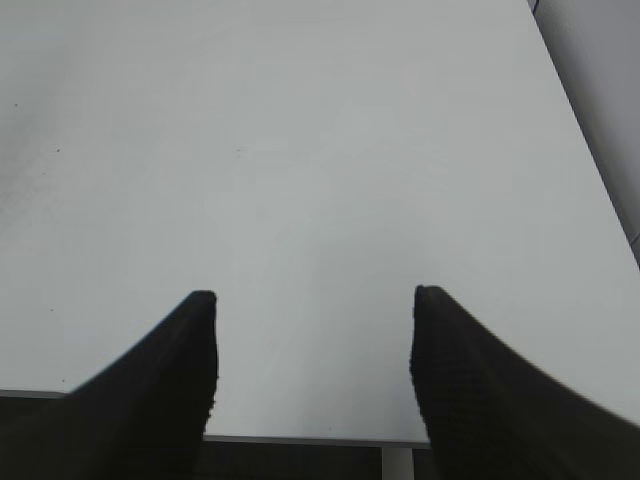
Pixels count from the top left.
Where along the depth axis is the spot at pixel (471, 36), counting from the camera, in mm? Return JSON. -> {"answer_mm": 562}
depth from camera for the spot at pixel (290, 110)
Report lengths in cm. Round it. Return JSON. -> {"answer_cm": 49}
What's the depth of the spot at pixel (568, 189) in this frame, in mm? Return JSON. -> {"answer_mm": 429}
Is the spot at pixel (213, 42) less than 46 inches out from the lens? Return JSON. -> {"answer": true}
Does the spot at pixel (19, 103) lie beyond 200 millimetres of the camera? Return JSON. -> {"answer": true}
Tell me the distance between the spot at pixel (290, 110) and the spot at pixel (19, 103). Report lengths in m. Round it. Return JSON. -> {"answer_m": 0.28}
